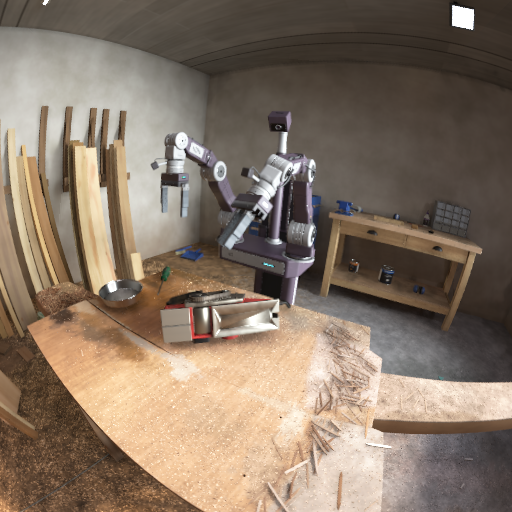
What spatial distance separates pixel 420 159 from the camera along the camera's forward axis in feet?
7.088

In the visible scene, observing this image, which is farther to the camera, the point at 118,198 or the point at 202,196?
the point at 202,196

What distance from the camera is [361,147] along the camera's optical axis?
2463 mm

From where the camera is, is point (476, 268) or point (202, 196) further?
point (202, 196)

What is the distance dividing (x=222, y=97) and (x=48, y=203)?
106.92 inches

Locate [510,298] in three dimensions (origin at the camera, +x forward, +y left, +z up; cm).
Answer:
(186.0, -300.7, -50.2)

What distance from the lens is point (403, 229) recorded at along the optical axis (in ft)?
6.353

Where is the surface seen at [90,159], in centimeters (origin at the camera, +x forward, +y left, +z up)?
(172.5, 141.5, 82.5)

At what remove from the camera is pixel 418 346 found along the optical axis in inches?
68.45

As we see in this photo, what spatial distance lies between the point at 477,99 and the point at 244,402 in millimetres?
3315

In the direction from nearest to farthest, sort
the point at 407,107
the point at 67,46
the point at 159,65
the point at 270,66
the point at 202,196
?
the point at 67,46 → the point at 407,107 → the point at 159,65 → the point at 270,66 → the point at 202,196

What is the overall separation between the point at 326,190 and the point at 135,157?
2300 millimetres

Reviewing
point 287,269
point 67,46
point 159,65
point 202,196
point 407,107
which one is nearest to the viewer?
point 287,269

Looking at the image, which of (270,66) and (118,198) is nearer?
(118,198)

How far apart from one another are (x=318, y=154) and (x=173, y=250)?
2374 mm

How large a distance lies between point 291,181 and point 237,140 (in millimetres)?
2396

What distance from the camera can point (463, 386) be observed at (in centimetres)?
49.2

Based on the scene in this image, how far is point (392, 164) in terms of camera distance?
92.12 inches

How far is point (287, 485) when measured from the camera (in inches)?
10.56

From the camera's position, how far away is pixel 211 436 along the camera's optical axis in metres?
0.350

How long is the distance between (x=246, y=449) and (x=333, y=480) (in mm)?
154

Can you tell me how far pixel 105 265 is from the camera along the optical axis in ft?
5.500

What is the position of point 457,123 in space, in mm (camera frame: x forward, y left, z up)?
(1810, -2143, 1409)
